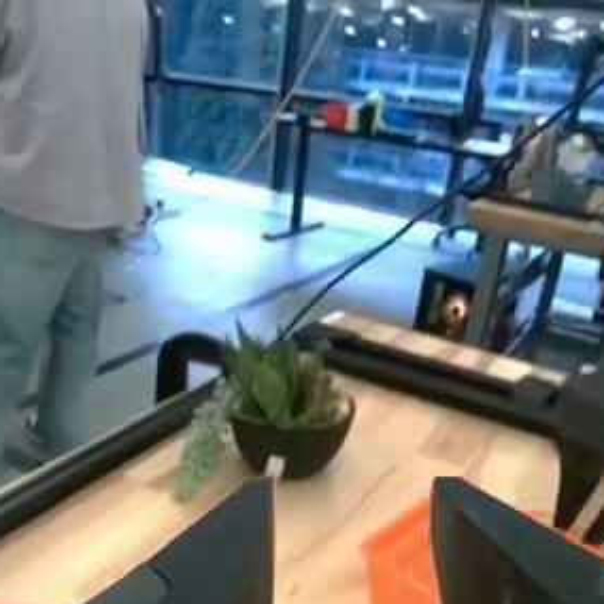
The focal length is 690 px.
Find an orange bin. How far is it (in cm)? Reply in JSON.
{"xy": [405, 592], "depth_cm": 38.3}
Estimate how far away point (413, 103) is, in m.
4.550
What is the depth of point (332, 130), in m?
4.580
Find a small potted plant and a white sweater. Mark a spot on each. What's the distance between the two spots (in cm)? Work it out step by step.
Small potted plant: pixel (277, 405), depth ~ 50.5 cm
White sweater: pixel (41, 60), depth ~ 130.4 cm
Offset across the image ~ 79.6 cm
Depth offset = 130.4 - 50.5 = 79.9 cm
Straight-line distance = sqrt(offset across the image**2 + depth offset**2) = sqrt(79.6**2 + 79.9**2) = 112.8 cm
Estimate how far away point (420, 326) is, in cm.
272.7
